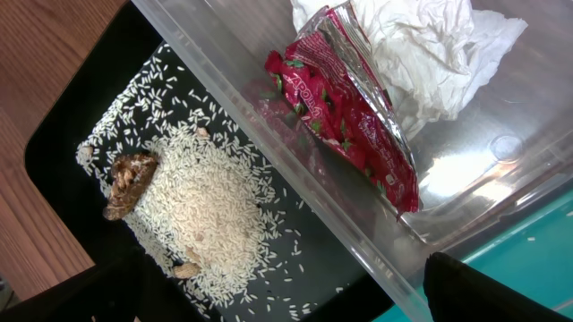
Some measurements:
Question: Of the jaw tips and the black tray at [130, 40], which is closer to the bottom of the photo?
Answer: the jaw tips

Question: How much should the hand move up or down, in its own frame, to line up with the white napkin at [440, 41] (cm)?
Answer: up 6.2 centimetres

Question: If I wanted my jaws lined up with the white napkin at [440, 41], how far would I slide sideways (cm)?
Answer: right 8.5 centimetres

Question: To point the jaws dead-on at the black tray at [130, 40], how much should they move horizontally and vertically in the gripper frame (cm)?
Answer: left 12.1 centimetres and up 5.8 centimetres

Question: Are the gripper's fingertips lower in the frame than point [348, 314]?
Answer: no

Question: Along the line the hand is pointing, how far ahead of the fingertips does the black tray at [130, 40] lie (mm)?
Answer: around 170 millimetres

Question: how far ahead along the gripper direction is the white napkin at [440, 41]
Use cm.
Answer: around 10.2 centimetres

